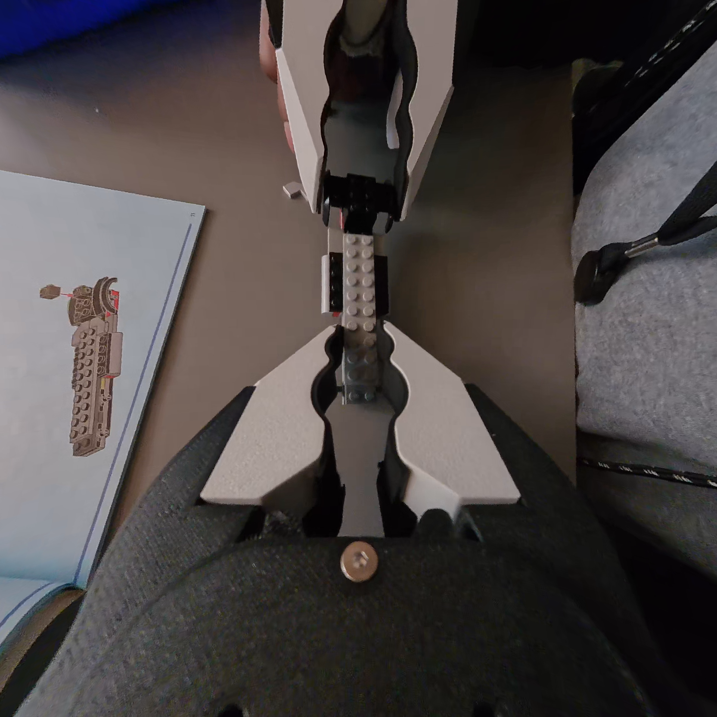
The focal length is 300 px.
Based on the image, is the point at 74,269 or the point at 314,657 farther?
the point at 74,269

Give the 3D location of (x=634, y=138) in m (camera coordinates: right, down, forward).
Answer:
(0.176, -0.140, 0.191)

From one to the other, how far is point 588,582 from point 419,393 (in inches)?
2.07

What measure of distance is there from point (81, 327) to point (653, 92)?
384 millimetres

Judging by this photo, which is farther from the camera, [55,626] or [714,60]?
[714,60]

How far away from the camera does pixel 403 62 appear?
15.0 cm

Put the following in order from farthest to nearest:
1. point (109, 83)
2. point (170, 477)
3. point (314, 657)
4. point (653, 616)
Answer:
point (109, 83) → point (653, 616) → point (170, 477) → point (314, 657)

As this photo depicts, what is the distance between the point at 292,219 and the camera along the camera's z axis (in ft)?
0.626

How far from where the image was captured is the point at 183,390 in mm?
153

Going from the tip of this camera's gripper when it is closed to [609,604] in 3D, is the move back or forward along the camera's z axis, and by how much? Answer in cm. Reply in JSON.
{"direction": "back", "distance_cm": 10.4}

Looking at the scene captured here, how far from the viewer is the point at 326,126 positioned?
0.708ft

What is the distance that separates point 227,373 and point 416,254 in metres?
0.136

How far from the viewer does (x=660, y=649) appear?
0.145 m

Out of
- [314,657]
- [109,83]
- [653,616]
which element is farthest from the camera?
[109,83]

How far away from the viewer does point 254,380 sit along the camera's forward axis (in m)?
0.159

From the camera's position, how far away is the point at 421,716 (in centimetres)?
3.6

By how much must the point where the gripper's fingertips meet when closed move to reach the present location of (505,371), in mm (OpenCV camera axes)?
(88, 24, 29)

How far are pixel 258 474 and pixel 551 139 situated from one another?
325mm

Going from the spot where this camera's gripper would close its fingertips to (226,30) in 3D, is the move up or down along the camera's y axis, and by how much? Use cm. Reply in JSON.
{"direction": "up", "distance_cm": 23.4}

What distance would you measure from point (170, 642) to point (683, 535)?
0.222m

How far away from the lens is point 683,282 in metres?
0.144

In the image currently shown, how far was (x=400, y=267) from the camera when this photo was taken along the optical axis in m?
0.192

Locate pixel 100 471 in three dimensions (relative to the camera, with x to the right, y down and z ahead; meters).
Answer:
(-0.117, 0.051, 0.136)

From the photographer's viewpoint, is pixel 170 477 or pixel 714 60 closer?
pixel 170 477

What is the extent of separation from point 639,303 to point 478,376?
3.53 inches

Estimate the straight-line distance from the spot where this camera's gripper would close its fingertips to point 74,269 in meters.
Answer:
0.156

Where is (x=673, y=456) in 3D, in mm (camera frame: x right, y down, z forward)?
(157, 48, 149)
